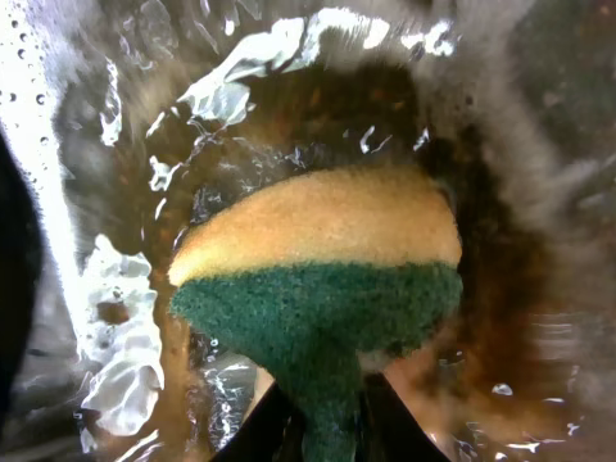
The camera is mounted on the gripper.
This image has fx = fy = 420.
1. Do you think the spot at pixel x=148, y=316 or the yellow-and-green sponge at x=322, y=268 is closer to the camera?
yellow-and-green sponge at x=322, y=268
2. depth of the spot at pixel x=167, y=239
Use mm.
95
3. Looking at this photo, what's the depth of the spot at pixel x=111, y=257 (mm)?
100
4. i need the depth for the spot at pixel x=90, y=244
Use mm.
100
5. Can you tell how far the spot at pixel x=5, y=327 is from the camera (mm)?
113
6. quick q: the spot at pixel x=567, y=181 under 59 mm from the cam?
no
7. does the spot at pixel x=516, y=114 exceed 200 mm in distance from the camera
no
